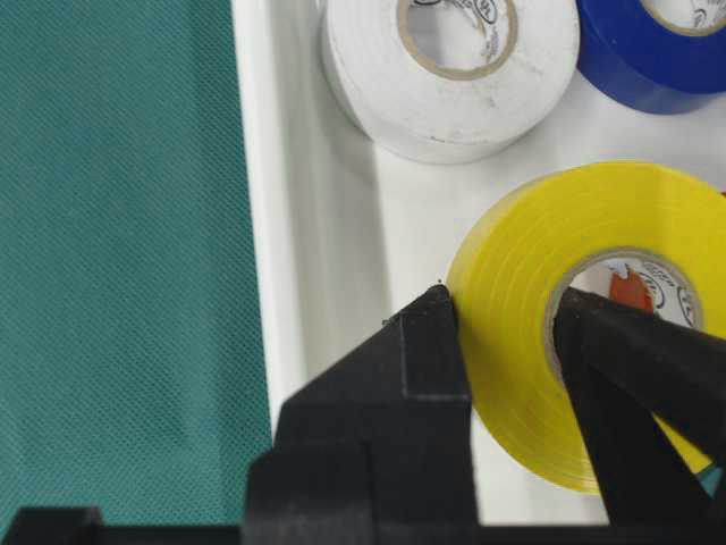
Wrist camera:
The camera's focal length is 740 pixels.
Prompt: Point (x=166, y=330) or the yellow tape @ (x=590, y=217), which one's closer?
Response: yellow tape @ (x=590, y=217)

Prompt: Say how far the yellow tape @ (x=590, y=217) is from point (x=328, y=208). Answer in centimetres. Just the number.
Response: 8.9

Prompt: From where this photo was taken, how far away is point (x=515, y=142)? Answer in centimetres. Just the number.
Response: 24.0

Prompt: How far back from the lens is point (x=505, y=50)? Answer in centimetres. Just the number.
Response: 21.9

Prompt: Depth of point (x=514, y=481) from the viewer? Answer in centimetres. Just the number.
Response: 22.6

Prompt: How far from the camera would you say point (x=328, y=208) is? Answer in centimetres. Just the number.
Response: 22.1

Prompt: What is the distance between point (x=166, y=330) and point (x=77, y=290), measured point to point? Answer in centimetres. Just the number.
Response: 2.8

